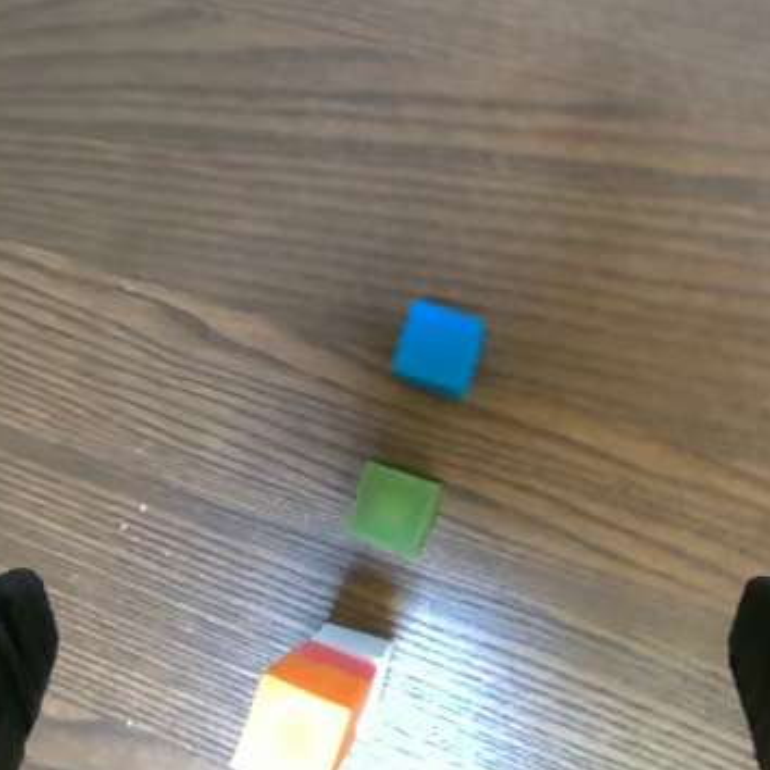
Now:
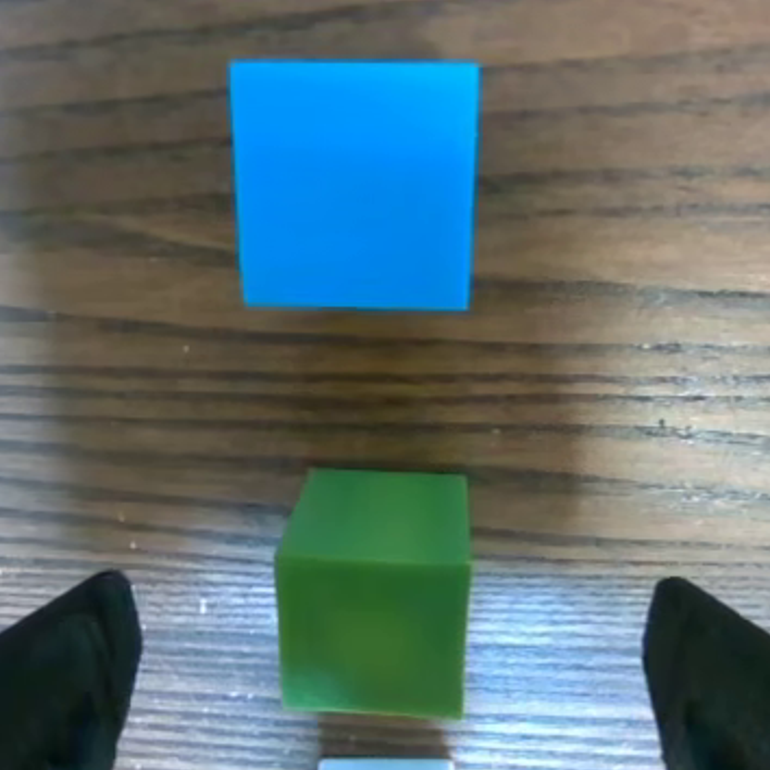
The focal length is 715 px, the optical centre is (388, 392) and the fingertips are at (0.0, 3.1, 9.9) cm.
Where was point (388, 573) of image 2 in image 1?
[404, 481]
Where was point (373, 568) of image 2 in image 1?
[399, 478]
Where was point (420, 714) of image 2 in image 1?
[398, 552]
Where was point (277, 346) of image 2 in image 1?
[385, 408]
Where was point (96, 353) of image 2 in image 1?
[313, 389]
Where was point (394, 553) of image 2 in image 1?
[409, 480]
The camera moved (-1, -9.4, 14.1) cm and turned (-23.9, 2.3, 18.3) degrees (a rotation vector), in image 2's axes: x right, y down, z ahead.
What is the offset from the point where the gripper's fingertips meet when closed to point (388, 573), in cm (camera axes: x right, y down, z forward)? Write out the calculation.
Match in image 1: (404, 481)
Lens distortion: small
Without the rotation = (404, 481) rotated by (23.9, -2.3, -18.3) degrees = (354, 176)
Shift in y = 176 - 573 = -397 px
Pixels from centre = 176 - 392 = -216 px
Depth = (focal length × move down - pixels from centre × move ahead) / shift = (715 × (-9.4) - (-216) × 14.1) / (-397) = (-6721 - (-3045.6)) / (-397) = -3675.4 / (-397) = 9.3 cm
Right of the camera = (x - centre x) × depth / focal length = (388 - 388) × 9.3 / 715 = 0.0 cm
Down from the camera = (y - centre y) × depth / focal length = (573 - 392) × 9.3 / 715 = 2.4 cm
Offset = (right, down, depth) - fingertips = (0.0, 2.4, 9.3) - (0.0, 3.1, 9.9) = (0.0, -0.7, -0.6) cm
Between the fingers? yes
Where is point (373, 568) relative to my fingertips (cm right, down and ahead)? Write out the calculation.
Match in image 1: (399, 478)
Lens distortion: small
Without the rotation = (399, 478) rotated by (23.9, -2.3, -18.3) degrees = (349, 175)
Shift in y = 175 - 568 = -393 px
Pixels from centre = 175 - 392 = -217 px
Depth = (focal length × move down - pixels from centre × move ahead) / shift = (715 × (-9.4) - (-217) × 14.1) / (-393) = (-6721 - (-3059.7)) / (-393) = -3661.3 / (-393) = 9.3 cm
Right of the camera = (x - centre x) × depth / focal length = (373 - 388) × 9.3 / 715 = -0.2 cm
Down from the camera = (y - centre y) × depth / focal length = (568 - 392) × 9.3 / 715 = 2.3 cm
Offset = (right, down, depth) - fingertips = (-0.2, 2.3, 9.3) - (0.0, 3.1, 9.9) = (-0.2, -0.8, -0.6) cm
Between the fingers? yes
